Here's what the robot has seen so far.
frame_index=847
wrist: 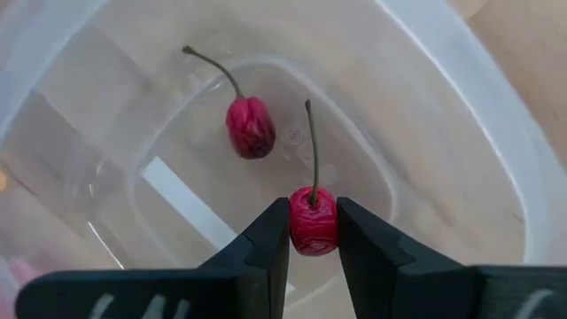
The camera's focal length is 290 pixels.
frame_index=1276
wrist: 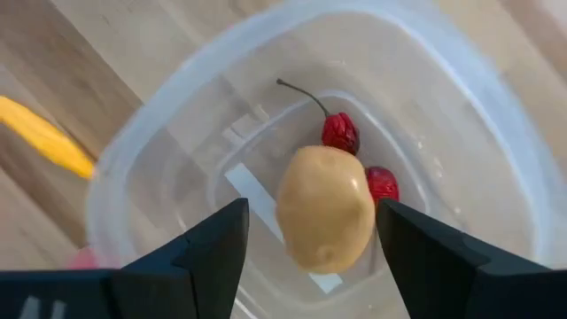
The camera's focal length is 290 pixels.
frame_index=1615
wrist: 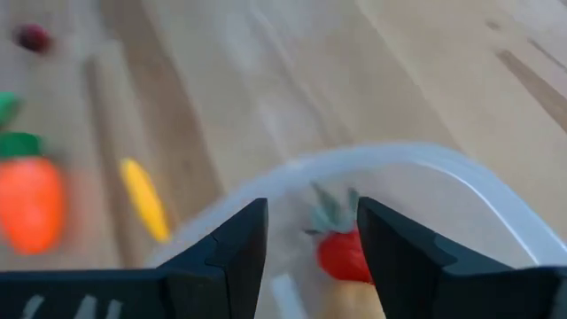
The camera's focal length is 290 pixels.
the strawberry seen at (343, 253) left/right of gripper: Right
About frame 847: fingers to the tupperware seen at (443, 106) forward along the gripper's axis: 1.0 inches
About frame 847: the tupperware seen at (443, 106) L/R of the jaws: Right
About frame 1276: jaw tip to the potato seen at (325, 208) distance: 0.2 inches
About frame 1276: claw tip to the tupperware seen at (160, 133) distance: 4.0 inches
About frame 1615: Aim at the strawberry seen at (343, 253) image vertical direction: Down
